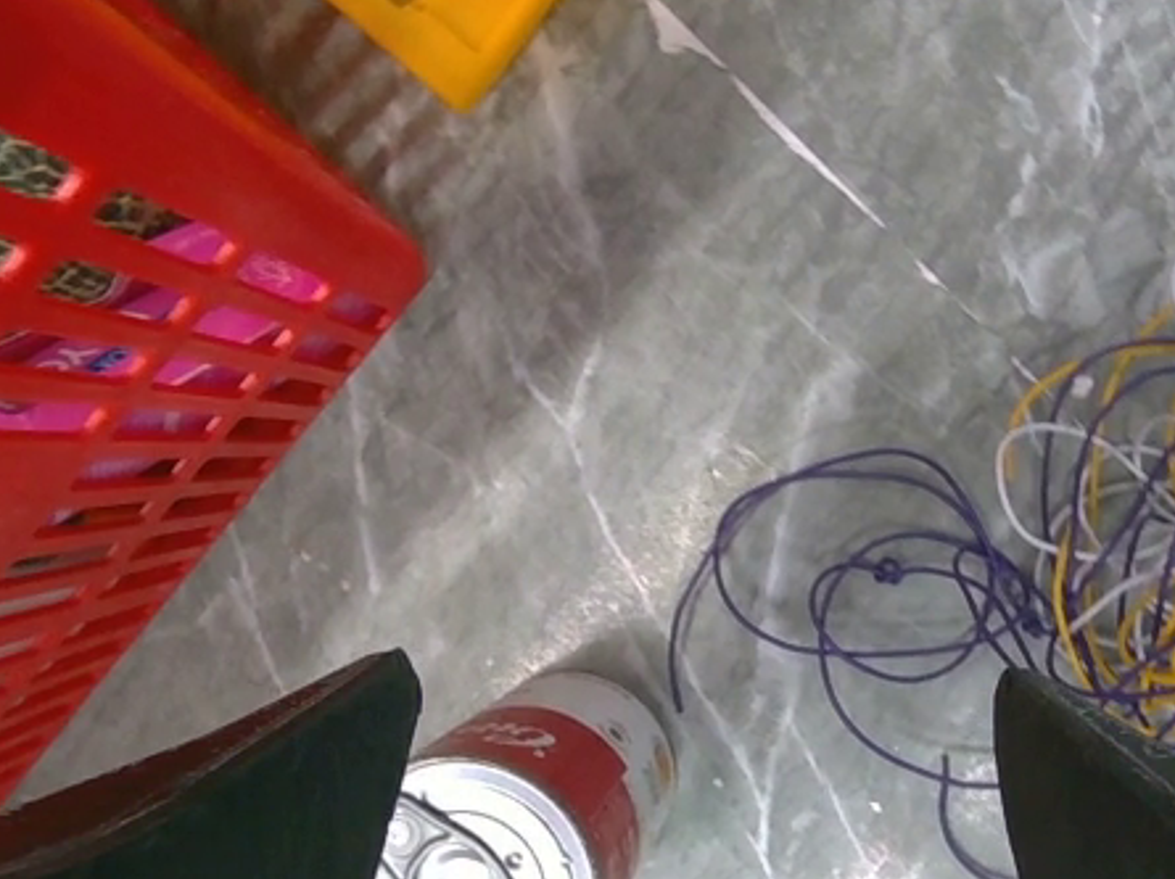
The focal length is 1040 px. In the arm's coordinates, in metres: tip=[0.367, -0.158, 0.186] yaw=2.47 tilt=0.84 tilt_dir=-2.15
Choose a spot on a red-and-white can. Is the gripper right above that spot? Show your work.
Red-and-white can: at (524, 819)
Spot straight below the gripper: (785, 594)
Gap right in the image ≈ -0.051 m
Gap up in the image ≈ -0.045 m
Image right, in the arm's axes = (cos(yaw), sin(yaw)) = (cos(2.47), sin(2.47)) = (-0.783, 0.622)
Image up, in the arm's axes = (-sin(yaw), cos(yaw)) = (-0.622, -0.783)
Move = gap right × image right + gap up × image up = -0.051 × (-0.783, 0.622) + (-0.045) × (-0.622, -0.783) = (0.068, 0.004) m
Goal = tip + move = (0.367, -0.158) + (0.068, 0.004) = (0.435, -0.154) m
Distance to move = √(0.068² + 0.004²) = 0.068 m
Lined up (within 0.02 m)? 0.068 ≥ 0.02, so no
